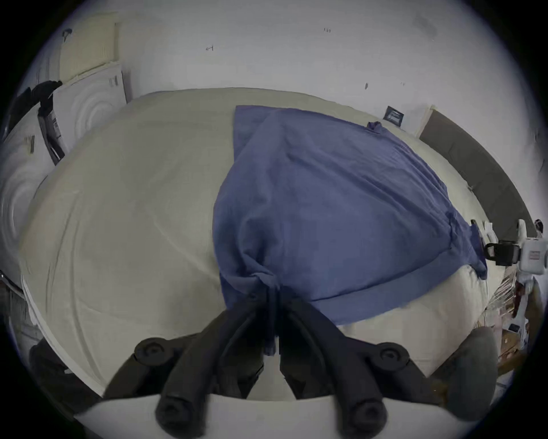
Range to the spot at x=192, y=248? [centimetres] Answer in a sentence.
Its depth is about 14.0 cm.
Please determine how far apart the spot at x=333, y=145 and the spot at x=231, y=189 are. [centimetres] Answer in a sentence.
They're about 22.9 cm apart.
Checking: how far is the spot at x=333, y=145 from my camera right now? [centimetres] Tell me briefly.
About 28.7 cm from the camera.
